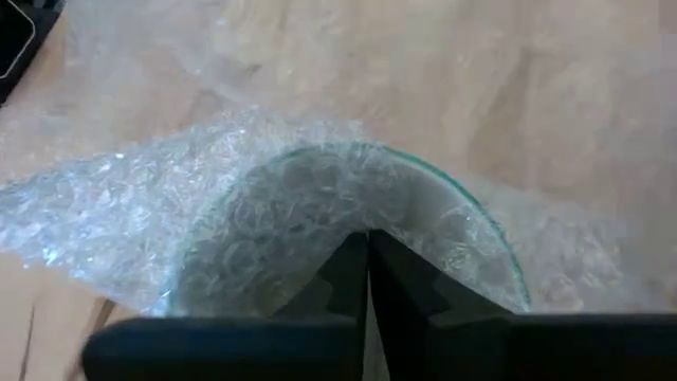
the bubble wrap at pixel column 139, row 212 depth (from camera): 17.2 centimeters.
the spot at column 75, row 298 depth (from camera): 16.4 centimeters.
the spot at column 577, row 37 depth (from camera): 25.4 centimeters.
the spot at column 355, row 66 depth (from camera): 23.0 centimeters.
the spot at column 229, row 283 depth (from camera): 11.5 centimeters.
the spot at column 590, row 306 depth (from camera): 17.9 centimeters.
